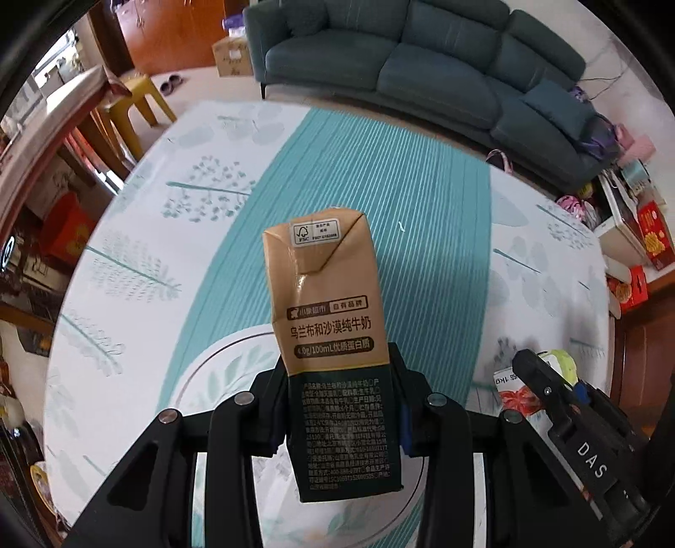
the table near (127,274) z-depth - 18.2 cm
farther from camera (the tan-and-green milk carton near (333,337) vs the white plate near (220,371)) - the white plate
line length the tan-and-green milk carton near (333,337) to the point at (257,72) - 153.5 cm
measured depth of the point at (257,72) - 99.4 cm
